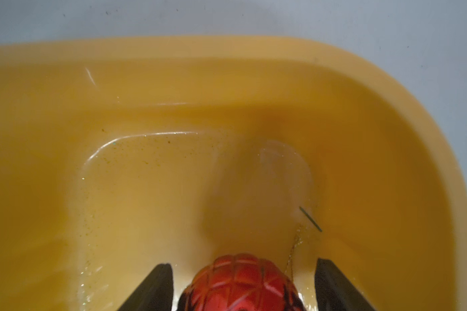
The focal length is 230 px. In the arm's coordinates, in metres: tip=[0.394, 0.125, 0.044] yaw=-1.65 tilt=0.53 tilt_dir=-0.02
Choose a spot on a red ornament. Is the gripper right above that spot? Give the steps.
Red ornament: at (241, 300)
Spot straight below the gripper: (233, 274)
Gap right in the image ≈ 0.002 m
Gap up in the image ≈ 0.002 m
Image right, in the arm's axes = (cos(yaw), sin(yaw)) = (cos(-1.65), sin(-1.65)) = (-0.079, -0.997)
Image up, in the arm's axes = (-sin(yaw), cos(yaw)) = (0.997, -0.079)
Move = gap right * image right + gap up * image up = 0.002 * (-0.079, -0.997) + 0.002 * (0.997, -0.079) = (0.002, -0.002) m
Target = tip + move = (0.394, 0.125) + (0.002, -0.002) = (0.396, 0.123) m
Length of the move = sqrt(0.002^2 + (-0.002)^2) = 0.003 m
Lined up (within 0.02 m)? 0.003 < 0.02, so yes
